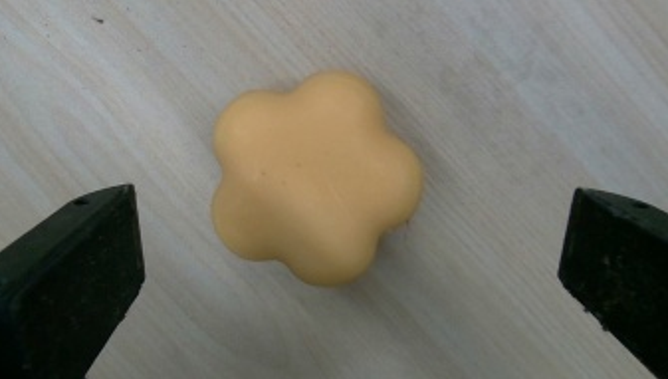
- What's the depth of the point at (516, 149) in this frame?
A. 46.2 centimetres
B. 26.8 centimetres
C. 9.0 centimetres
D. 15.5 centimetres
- D. 15.5 centimetres
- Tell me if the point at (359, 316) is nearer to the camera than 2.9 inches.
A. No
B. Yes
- A. No
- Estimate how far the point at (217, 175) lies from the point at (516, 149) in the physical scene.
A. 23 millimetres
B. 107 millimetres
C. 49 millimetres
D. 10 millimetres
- B. 107 millimetres
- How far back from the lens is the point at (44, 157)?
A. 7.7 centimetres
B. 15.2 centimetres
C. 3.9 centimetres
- B. 15.2 centimetres
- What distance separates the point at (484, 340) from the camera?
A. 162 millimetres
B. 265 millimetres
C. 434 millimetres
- A. 162 millimetres
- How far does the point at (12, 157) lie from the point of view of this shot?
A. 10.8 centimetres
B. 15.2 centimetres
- B. 15.2 centimetres
